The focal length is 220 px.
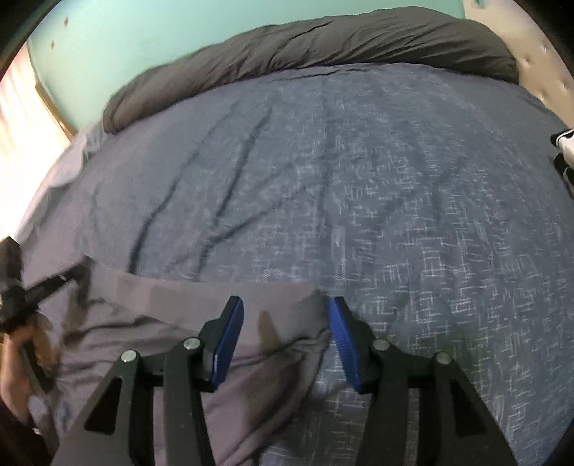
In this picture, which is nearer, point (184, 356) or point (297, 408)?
point (184, 356)

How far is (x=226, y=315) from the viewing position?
97mm

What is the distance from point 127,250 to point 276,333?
223 mm

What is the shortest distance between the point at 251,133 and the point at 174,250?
0.216 meters

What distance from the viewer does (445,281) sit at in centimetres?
12.9

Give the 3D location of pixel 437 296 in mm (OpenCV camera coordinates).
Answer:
(106, 35, 126)

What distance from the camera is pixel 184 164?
12.19 inches

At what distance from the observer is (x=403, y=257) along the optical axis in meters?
0.149

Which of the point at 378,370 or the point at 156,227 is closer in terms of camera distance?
the point at 378,370

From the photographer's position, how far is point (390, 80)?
35.7 centimetres

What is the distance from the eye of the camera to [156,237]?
0.228 metres

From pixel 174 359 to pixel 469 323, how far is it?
17.3 cm

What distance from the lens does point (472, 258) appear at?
129 millimetres

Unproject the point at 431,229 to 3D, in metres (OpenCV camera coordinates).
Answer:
(0.118, -0.014, 0.153)

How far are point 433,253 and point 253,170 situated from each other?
20.8 centimetres

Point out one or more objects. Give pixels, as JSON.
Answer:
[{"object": "window", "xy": [22, 151]}]

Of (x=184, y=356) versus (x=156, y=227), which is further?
(x=156, y=227)

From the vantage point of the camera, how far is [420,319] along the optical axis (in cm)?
12.3
